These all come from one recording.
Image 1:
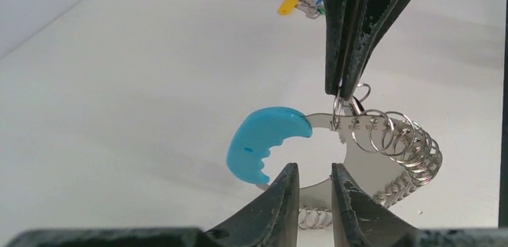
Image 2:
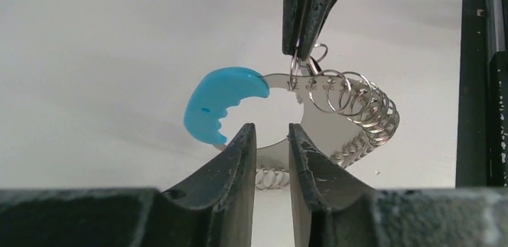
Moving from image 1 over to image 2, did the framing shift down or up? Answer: down
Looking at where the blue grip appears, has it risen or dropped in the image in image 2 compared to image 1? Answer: risen
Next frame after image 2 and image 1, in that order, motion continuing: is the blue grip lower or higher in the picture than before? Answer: lower
